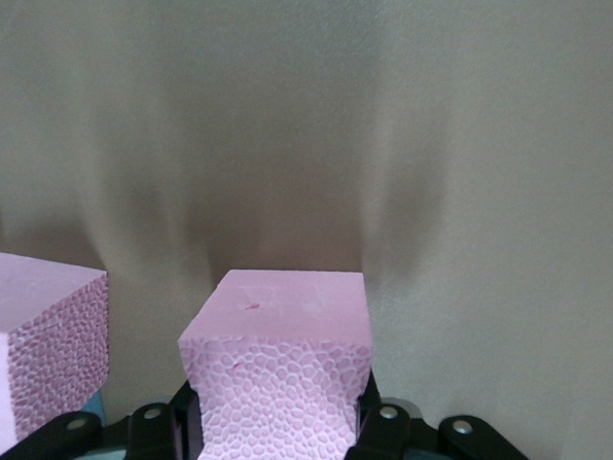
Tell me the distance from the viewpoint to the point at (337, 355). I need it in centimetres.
12.0
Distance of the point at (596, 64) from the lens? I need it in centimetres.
14.9
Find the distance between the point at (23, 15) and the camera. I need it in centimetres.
15.9
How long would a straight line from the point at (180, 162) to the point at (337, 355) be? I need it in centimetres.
10.4
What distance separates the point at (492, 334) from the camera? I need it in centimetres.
18.0
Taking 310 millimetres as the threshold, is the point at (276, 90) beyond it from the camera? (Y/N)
N
